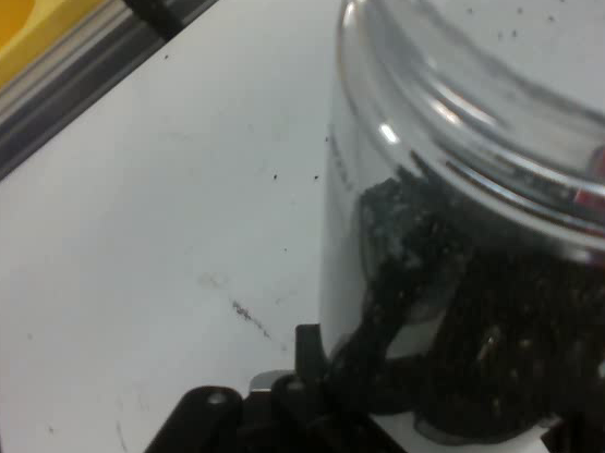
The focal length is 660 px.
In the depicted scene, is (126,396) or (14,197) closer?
(126,396)

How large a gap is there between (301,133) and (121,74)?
32.2cm

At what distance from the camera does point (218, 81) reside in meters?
0.53

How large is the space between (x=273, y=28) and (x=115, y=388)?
294 mm

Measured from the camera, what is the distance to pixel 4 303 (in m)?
0.54

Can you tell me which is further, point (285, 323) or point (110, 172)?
point (110, 172)

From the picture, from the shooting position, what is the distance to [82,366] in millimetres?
475

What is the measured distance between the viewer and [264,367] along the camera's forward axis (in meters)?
0.40

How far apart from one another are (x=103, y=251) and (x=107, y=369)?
0.10 meters

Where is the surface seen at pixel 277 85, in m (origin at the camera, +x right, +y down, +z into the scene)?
(-0.019, -0.105, 0.494)

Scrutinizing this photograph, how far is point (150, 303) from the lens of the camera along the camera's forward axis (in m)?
0.47

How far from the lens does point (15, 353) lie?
20.14 inches

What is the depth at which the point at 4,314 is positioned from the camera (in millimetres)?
533

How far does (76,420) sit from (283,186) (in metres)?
0.22

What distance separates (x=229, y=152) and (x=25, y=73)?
13.36 inches

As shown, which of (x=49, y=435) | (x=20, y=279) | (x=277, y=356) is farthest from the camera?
(x=20, y=279)

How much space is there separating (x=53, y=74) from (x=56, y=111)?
0.130 ft

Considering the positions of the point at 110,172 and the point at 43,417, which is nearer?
the point at 43,417

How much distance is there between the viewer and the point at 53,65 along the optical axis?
27.39 inches

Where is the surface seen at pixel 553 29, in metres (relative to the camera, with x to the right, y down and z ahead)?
(0.152, -0.119, 0.405)

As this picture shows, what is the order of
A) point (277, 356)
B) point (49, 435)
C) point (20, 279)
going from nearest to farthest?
point (277, 356), point (49, 435), point (20, 279)

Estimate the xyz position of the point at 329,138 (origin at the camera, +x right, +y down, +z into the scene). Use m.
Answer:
(0.018, -0.059, 0.446)

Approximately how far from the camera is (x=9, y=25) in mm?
774
